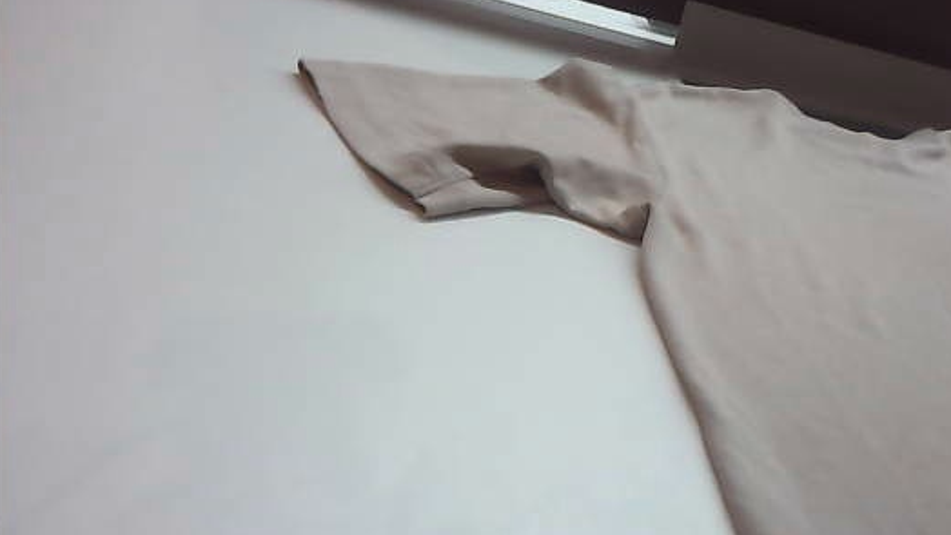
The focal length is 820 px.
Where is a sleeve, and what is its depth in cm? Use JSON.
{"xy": [461, 142], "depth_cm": 46.3}
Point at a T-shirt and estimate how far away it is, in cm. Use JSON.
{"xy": [904, 320], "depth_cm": 46.4}
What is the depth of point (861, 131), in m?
0.78
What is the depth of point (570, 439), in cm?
31.6
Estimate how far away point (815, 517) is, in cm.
31.9
